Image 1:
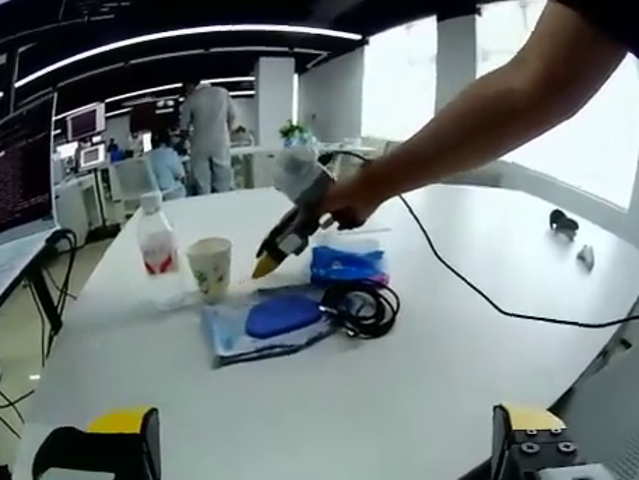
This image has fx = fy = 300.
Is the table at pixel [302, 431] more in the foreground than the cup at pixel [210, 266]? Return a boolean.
True
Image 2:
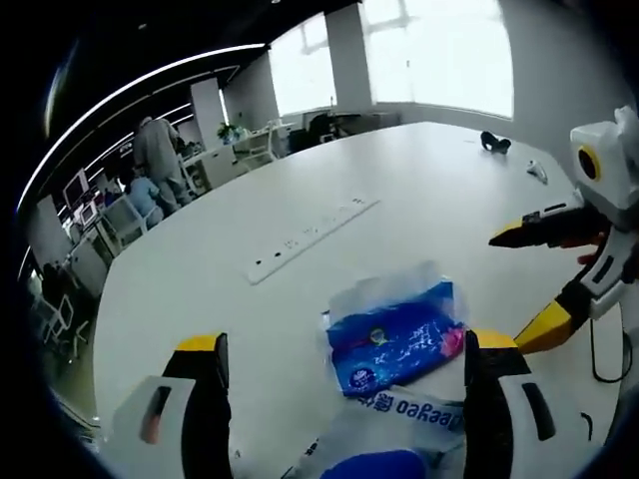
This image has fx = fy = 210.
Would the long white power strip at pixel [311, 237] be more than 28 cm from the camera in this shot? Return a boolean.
True
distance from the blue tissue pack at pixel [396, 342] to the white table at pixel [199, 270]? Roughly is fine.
34 cm
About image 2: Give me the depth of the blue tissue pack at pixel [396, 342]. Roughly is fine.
17 cm
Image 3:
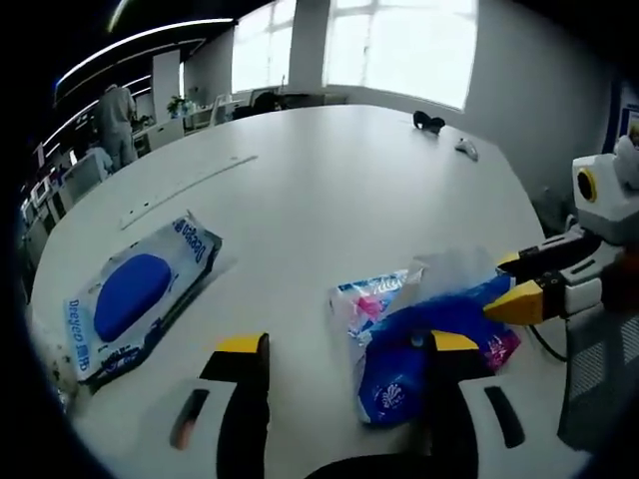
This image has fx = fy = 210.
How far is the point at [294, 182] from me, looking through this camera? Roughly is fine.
29 cm
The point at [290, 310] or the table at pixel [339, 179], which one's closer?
The point at [290, 310]
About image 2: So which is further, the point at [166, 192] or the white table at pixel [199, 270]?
The point at [166, 192]
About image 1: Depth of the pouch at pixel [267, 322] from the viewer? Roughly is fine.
37 cm
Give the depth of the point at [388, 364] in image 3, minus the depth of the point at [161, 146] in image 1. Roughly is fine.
-220 cm
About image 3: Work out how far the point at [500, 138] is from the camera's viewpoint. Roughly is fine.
137 cm
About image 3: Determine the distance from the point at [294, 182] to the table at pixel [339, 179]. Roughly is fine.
7 cm
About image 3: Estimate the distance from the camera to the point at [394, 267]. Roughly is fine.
18 cm
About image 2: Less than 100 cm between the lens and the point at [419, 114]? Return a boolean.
False
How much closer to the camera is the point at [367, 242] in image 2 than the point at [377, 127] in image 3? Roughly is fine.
35 cm
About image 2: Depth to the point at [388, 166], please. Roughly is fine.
59 cm
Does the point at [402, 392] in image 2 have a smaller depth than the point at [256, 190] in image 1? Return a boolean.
True
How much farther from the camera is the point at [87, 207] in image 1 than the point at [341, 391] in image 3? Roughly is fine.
273 cm
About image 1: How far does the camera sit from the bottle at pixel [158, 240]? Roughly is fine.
37 cm
